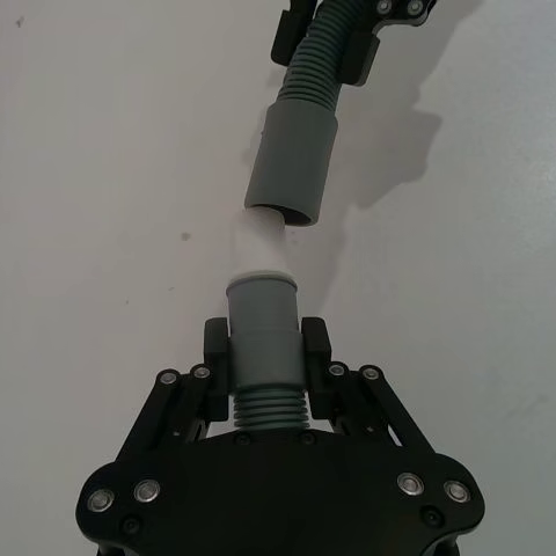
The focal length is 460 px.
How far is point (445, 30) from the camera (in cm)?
25.1
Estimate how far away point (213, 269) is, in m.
0.230
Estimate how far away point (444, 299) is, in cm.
19.4
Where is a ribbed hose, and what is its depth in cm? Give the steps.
Position in the image: (262, 408)
Opposite edges: (234, 410), (305, 406)
Apparent size = sqrt((305 - 234)^2 + (410 - 406)^2) = 71 px
True size ≈ 2.2 cm
Depth = focal length * true size / apparent size = 460 * 2.2 / 71 = 14.3 cm
